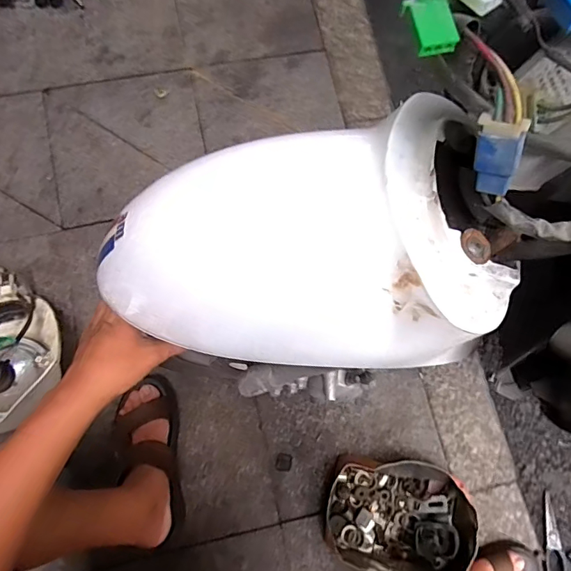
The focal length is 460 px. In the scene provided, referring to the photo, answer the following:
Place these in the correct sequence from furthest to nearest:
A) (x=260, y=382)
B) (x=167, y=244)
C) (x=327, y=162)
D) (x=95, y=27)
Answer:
(x=95, y=27) > (x=260, y=382) > (x=167, y=244) > (x=327, y=162)

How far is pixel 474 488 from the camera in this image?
76.2 centimetres

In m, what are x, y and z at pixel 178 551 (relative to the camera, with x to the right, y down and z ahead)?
(-0.167, 0.419, 0.723)

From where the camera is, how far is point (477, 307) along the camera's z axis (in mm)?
304

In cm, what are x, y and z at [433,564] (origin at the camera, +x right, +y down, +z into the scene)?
(23.5, 44.0, 71.1)

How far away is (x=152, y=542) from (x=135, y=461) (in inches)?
4.65

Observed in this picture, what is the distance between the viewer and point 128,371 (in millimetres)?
431

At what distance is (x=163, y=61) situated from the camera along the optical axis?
96.5cm

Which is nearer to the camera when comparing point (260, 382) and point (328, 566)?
point (260, 382)

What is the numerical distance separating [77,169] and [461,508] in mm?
921

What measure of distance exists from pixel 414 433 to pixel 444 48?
0.726 meters

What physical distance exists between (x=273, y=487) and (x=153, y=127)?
0.722 metres

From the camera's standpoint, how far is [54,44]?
0.960 metres

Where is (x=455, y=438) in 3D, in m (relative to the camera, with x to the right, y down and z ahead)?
(0.297, 0.267, 0.783)

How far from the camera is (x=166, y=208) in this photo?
36.4 centimetres

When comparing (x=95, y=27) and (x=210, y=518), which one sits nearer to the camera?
(x=210, y=518)

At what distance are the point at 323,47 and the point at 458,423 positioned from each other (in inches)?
31.74

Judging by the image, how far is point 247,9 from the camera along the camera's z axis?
0.987 metres

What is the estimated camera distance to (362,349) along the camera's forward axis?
0.352 m

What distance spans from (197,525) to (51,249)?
1.845ft

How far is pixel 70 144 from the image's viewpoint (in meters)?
0.919

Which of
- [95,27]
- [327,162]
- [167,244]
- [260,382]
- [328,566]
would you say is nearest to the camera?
[327,162]
